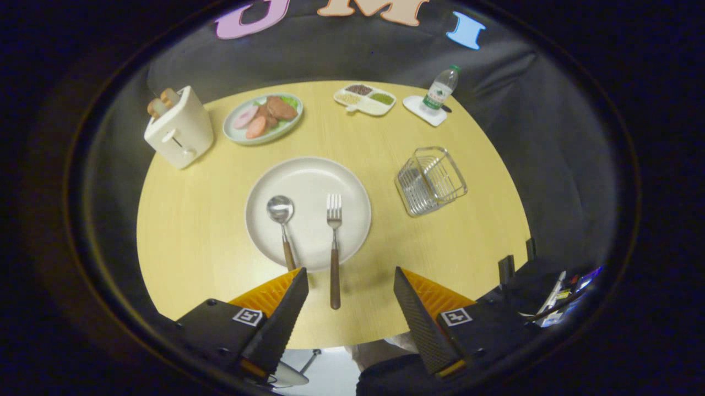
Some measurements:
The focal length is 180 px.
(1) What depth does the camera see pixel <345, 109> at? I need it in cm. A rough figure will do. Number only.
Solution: 43
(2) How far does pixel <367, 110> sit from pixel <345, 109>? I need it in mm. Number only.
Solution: 60
